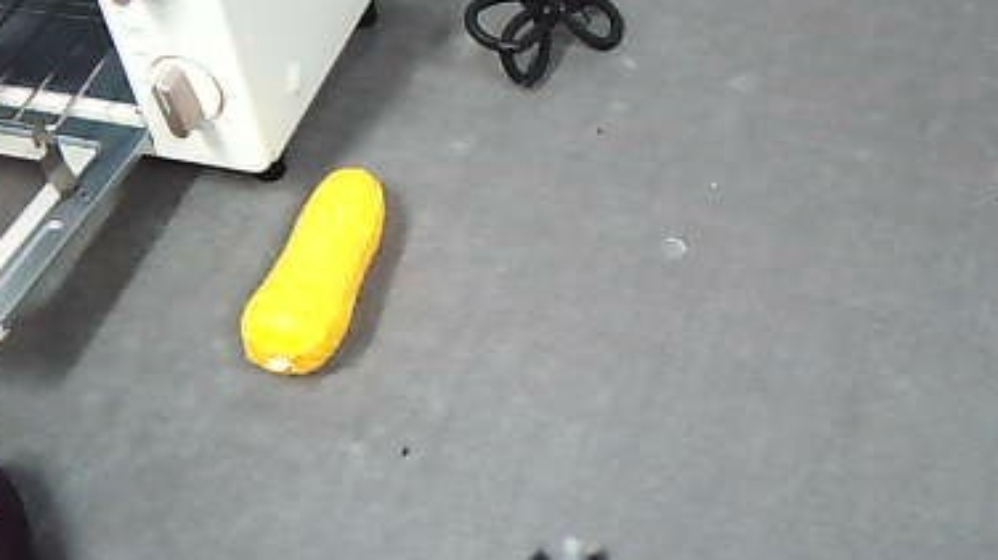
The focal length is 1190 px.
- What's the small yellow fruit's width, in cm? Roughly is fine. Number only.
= 4
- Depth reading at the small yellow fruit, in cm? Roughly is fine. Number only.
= 55
